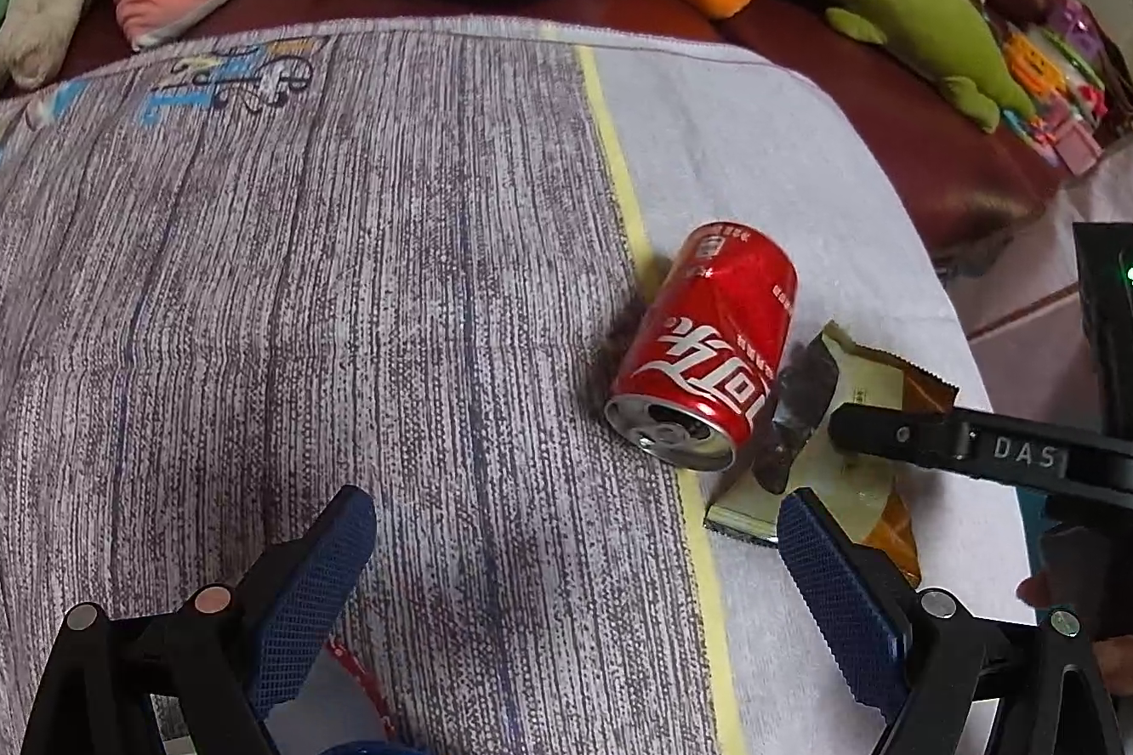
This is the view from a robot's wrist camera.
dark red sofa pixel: (928,158)
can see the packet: Yes
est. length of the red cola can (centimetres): 10.3
